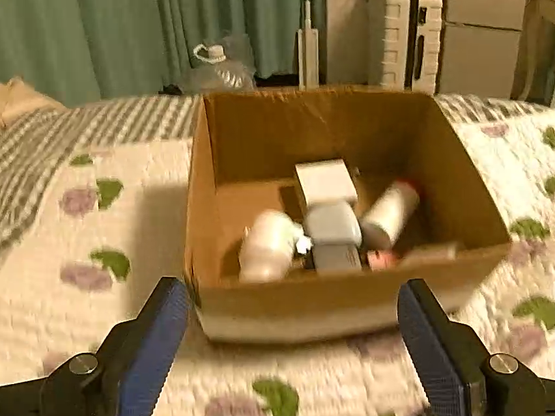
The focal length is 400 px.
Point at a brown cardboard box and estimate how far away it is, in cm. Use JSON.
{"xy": [345, 297], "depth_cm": 24.1}
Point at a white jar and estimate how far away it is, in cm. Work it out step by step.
Pixel: (267, 245)
Opposite edges: (246, 234), (293, 268)
Size in pixels = sqrt((293 - 246)^2 + (268 - 234)^2) = 58 px
Real size: about 4.7 cm
Depth = focal length * real size / size in pixels = 400 * 4.7 / 58 = 32.4 cm
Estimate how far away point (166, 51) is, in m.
2.13
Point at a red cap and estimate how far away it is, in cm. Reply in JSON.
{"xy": [408, 186], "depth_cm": 37.5}
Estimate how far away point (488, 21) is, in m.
1.55
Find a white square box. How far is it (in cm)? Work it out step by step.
Pixel: (324, 181)
Opposite edges: (300, 186), (352, 180)
Size in pixels = sqrt((352 - 300)^2 + (186 - 180)^2) = 52 px
Real size: about 5.1 cm
Depth = focal length * real size / size in pixels = 400 * 5.1 / 52 = 39.2 cm
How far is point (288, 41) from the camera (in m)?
2.15
